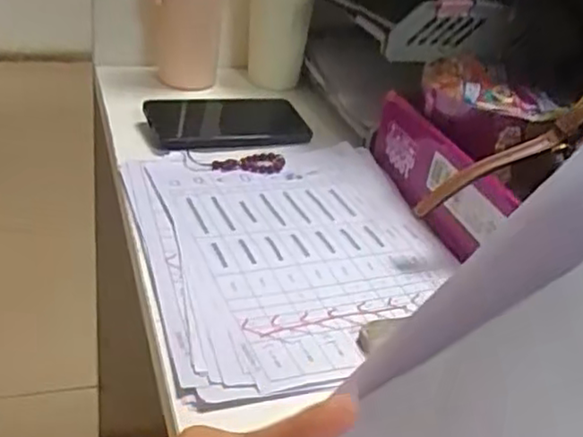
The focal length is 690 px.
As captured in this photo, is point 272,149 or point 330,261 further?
point 272,149

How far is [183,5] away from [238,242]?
0.520m

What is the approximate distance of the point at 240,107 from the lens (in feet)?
2.619

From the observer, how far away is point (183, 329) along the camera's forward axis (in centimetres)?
45.9

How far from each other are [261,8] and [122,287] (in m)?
0.438

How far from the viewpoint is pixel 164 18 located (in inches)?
40.00

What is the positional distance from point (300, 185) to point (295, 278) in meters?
0.153

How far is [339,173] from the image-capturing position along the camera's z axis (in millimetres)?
675

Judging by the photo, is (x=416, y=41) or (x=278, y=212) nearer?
(x=278, y=212)

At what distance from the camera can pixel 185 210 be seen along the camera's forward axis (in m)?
0.573

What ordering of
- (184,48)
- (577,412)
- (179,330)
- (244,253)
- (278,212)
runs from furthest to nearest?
(184,48)
(278,212)
(244,253)
(179,330)
(577,412)

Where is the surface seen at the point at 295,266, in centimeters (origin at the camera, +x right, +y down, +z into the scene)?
(0.3, 3.7, 52.9)

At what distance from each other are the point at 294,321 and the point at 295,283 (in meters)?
0.046

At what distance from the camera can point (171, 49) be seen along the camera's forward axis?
109.1cm

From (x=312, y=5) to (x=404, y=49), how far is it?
0.556ft

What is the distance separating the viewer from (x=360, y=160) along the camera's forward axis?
0.698m

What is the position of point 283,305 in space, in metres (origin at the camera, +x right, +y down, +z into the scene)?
(-0.006, 0.062, 0.490)

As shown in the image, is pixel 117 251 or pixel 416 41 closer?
pixel 416 41

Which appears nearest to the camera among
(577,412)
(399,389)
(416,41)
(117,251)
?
(577,412)

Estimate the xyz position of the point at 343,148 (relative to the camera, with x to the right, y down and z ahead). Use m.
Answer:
(0.053, -0.071, 0.711)

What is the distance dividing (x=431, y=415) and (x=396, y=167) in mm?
473

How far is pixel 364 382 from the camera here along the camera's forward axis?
22.0 centimetres

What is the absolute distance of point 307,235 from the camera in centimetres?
57.7
